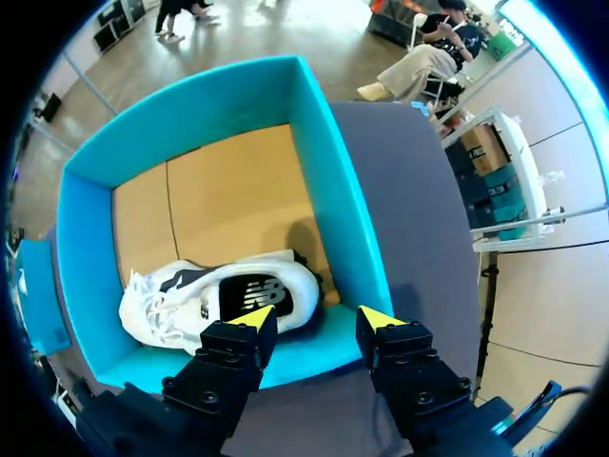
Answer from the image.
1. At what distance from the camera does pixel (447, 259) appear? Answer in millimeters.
319 millimeters.
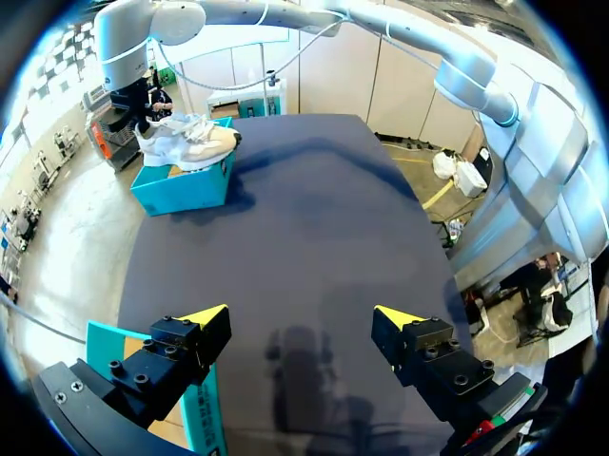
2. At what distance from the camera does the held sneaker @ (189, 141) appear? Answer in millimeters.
346 millimeters.
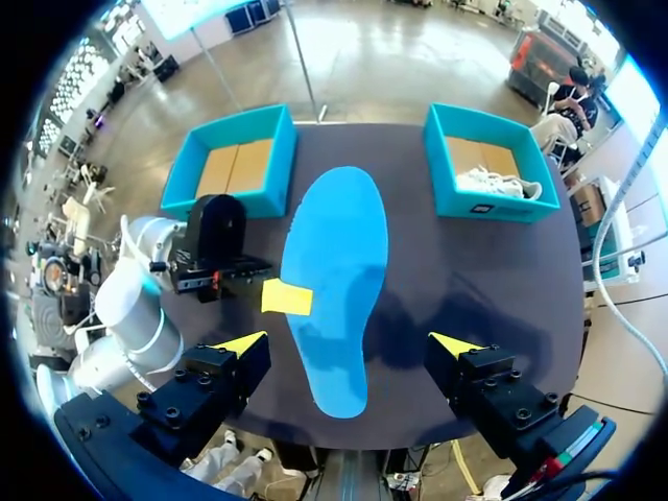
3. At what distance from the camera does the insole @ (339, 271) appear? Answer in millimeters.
174 millimeters.
